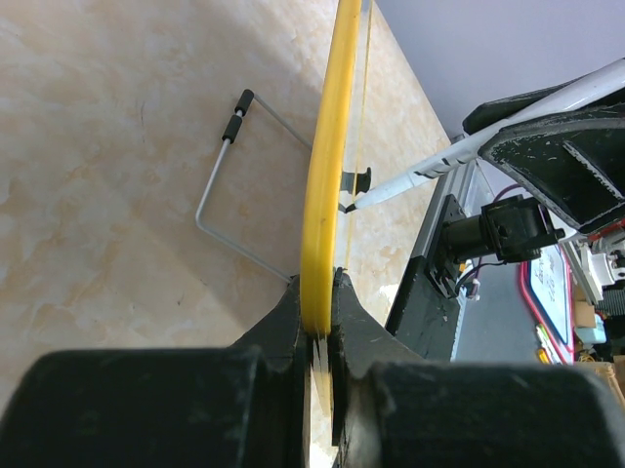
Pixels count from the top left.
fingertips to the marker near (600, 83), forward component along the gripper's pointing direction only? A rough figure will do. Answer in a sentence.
Projected onto the approach axis, the distance from the fingertips to the marker near (600, 83) comes to 6 cm.
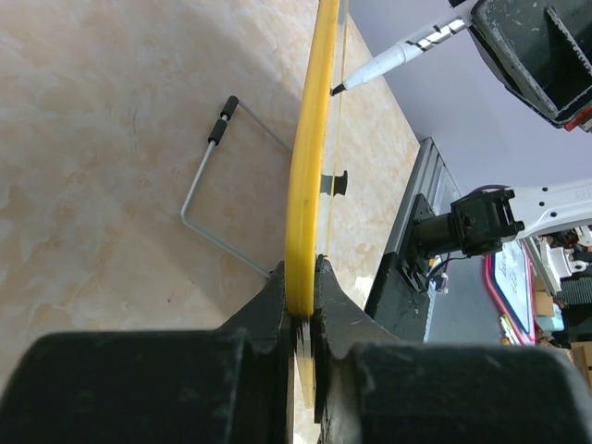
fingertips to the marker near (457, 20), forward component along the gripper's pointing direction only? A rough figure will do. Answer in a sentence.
Projected onto the approach axis, the distance from the fingertips to the marker near (457, 20) comes to 9 cm.
